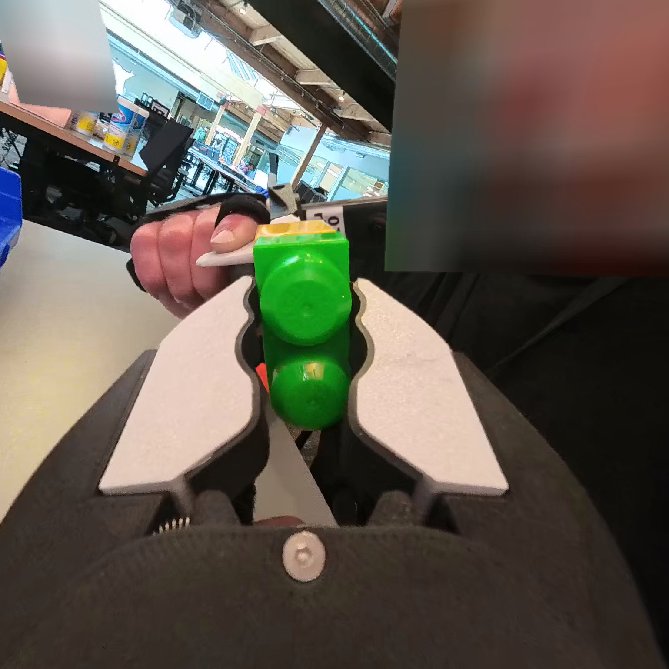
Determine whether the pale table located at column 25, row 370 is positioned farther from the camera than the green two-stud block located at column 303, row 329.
yep
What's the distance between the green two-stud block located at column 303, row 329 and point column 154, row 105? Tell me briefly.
Roughly 486.6 cm.
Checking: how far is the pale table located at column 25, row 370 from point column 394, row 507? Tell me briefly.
I get 33.9 cm.
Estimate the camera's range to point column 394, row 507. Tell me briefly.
It's roughly 6.1 cm from the lens.
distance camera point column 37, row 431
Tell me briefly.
Maybe 23.6 cm.
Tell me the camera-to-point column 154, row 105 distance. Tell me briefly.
About 366.5 cm from the camera.
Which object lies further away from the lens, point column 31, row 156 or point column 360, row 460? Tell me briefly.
Point column 31, row 156 is more distant.
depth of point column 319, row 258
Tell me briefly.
It's about 10.4 cm away.
